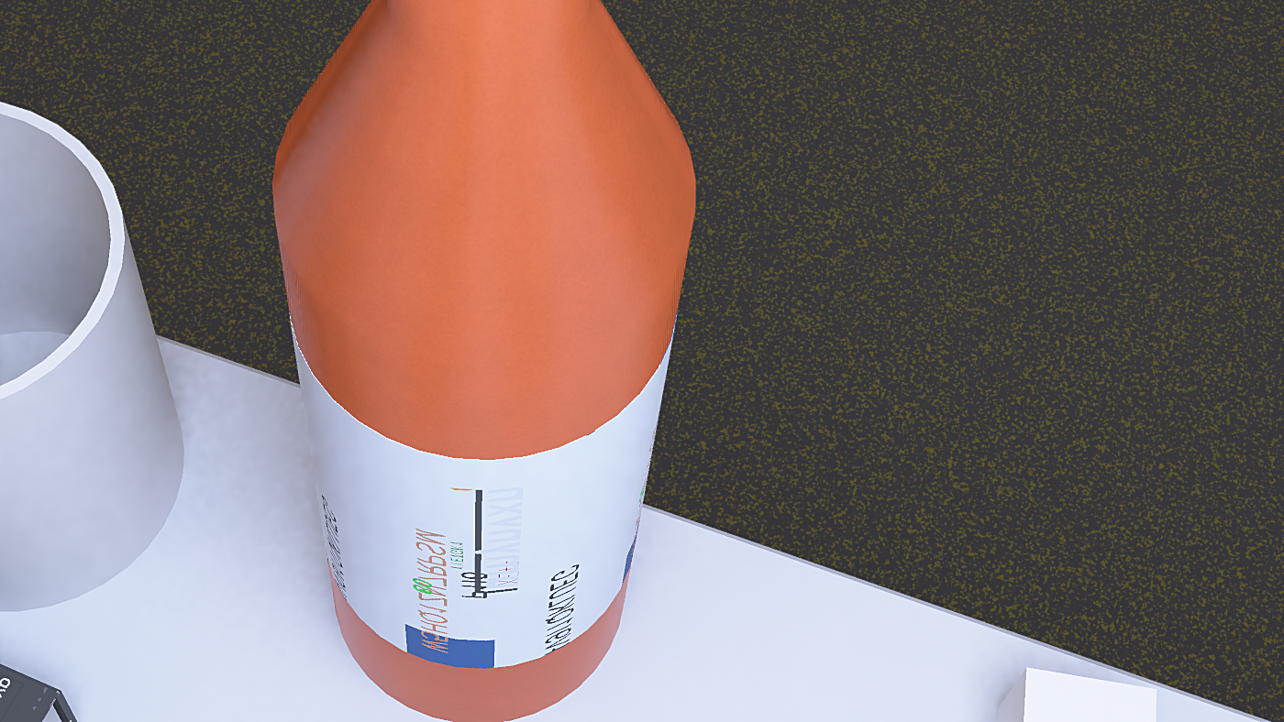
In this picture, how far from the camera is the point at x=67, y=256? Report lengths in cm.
50.0 centimeters
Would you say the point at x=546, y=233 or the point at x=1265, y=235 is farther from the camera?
the point at x=1265, y=235
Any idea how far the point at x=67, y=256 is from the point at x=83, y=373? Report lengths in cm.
7.8 centimeters
